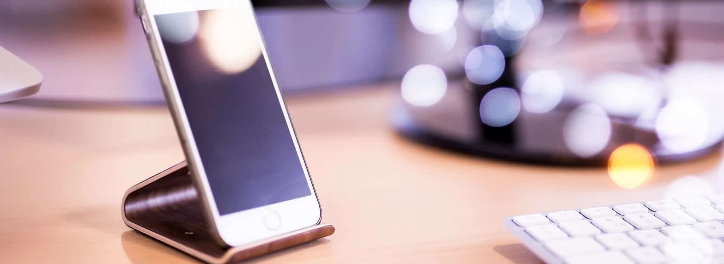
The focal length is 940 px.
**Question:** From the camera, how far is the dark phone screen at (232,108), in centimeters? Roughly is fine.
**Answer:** 46 cm.

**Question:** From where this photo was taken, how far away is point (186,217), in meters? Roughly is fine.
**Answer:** 0.47 m.

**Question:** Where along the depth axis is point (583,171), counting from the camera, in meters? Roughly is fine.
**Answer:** 0.60 m.

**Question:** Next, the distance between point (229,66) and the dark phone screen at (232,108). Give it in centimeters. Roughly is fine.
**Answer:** 2 cm.

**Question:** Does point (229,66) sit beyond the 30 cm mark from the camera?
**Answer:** Yes.

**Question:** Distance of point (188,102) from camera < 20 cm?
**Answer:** No.

